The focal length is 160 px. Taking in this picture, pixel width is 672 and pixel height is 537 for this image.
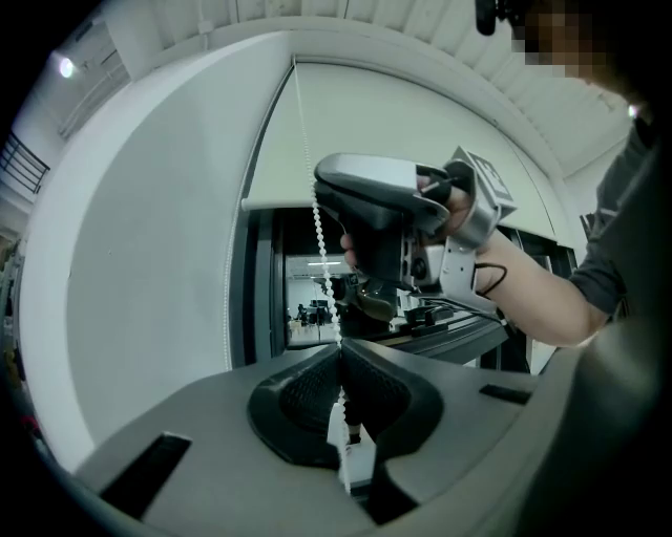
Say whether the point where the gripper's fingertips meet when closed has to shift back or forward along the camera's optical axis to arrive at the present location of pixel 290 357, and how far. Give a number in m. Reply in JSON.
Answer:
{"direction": "back", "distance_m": 0.032}

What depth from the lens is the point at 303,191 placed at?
26.7 cm

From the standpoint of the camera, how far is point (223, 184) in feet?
0.728

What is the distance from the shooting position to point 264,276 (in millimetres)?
296

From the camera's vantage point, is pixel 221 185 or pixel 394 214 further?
pixel 221 185

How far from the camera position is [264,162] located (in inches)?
10.90

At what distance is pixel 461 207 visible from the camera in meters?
0.099

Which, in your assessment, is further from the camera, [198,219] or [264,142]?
[264,142]

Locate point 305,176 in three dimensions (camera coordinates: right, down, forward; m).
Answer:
(-0.061, -0.170, 0.276)

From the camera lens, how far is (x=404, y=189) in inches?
3.85

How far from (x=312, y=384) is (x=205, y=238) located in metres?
0.233

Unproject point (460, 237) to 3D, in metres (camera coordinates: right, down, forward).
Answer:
(0.088, -0.020, 0.096)

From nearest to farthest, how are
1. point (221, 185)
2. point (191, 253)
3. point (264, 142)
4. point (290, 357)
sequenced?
1. point (290, 357)
2. point (191, 253)
3. point (221, 185)
4. point (264, 142)

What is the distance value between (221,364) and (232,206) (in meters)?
0.277

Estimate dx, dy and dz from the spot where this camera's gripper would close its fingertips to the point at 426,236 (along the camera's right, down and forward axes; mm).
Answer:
(68, -78, 12)

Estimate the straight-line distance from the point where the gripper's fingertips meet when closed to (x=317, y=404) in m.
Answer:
0.049

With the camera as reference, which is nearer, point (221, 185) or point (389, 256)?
point (389, 256)

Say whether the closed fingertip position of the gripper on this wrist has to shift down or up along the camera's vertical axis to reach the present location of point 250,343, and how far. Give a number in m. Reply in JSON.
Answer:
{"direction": "down", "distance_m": 0.093}

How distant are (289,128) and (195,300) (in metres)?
0.420

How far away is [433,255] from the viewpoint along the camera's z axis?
102mm

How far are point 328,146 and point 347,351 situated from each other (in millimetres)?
386

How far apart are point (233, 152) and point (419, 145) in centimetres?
46.2

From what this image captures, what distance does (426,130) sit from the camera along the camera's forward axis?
391 mm

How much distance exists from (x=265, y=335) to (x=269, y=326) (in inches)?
0.71

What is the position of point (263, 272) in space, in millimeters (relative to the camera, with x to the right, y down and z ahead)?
(-147, 13, 297)

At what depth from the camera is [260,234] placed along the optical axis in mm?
312

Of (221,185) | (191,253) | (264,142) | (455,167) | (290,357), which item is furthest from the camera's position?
(264,142)
